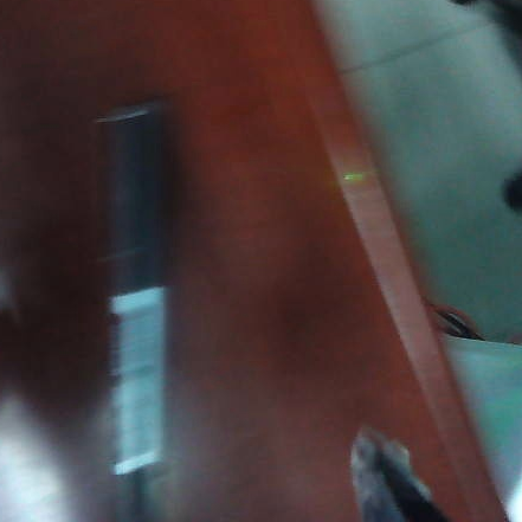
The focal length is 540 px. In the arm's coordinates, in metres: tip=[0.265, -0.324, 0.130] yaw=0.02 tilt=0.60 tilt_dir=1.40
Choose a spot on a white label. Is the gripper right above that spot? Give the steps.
White label: at (135, 346)
Going straight down, the gripper lands at: (139, 373)
Error right in the picture: about -0.002 m
Error up in the picture: about 0.009 m
Picture right, in the arm's axes = (cos(yaw), sin(yaw)) = (cos(0.02), sin(0.02)) = (1.000, 0.020)
Picture up, in the arm's axes = (-sin(yaw), cos(yaw)) = (-0.020, 1.000)
Move = error right * picture right + error up * picture up = -0.002 * (1.000, 0.020) + 0.009 * (-0.020, 1.000) = (-0.002, 0.009) m
Goal = tip + move = (0.265, -0.324) + (-0.002, 0.009) = (0.263, -0.315) m
Distance to move = sqrt((-0.002)^2 + 0.009^2) = 0.009 m
Lined up (within 0.02 m)? 0.009 < 0.02, so yes
